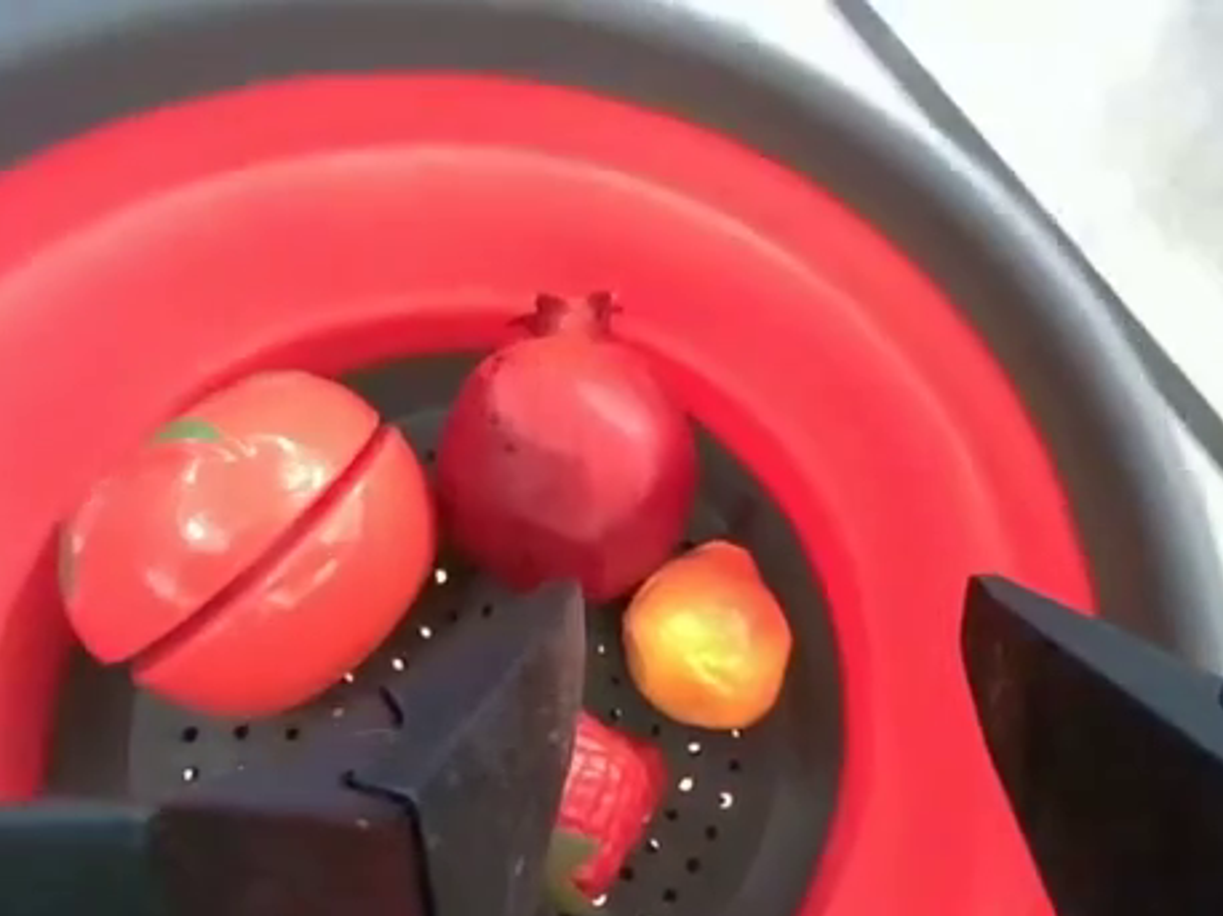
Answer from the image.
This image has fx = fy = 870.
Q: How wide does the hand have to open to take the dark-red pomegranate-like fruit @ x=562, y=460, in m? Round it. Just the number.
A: 0.05
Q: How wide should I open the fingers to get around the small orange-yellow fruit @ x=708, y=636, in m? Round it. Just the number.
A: 0.03
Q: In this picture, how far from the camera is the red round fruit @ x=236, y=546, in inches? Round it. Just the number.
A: 5
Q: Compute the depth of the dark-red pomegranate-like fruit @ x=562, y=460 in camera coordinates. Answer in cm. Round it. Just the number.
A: 14
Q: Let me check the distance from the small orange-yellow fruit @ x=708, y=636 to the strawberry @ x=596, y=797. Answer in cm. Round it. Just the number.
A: 3
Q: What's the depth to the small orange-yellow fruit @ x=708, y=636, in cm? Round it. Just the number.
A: 15
